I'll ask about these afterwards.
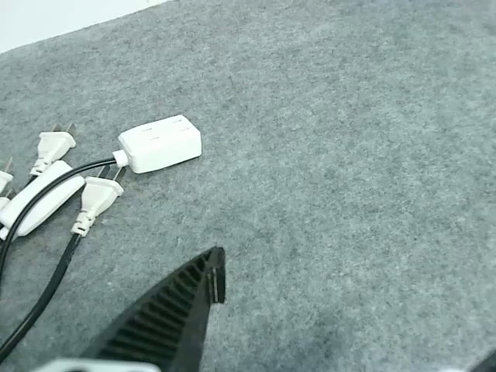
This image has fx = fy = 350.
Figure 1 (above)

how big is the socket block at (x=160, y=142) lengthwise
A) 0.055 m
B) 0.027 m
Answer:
A
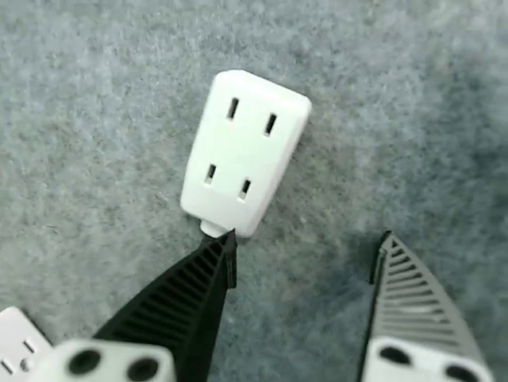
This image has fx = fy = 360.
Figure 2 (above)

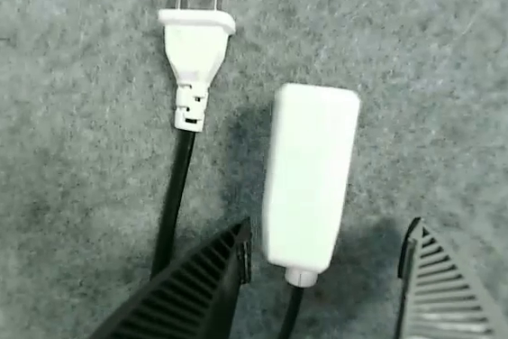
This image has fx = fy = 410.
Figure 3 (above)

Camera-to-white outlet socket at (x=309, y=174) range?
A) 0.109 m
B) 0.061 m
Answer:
A
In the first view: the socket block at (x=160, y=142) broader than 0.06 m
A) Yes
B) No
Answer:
B
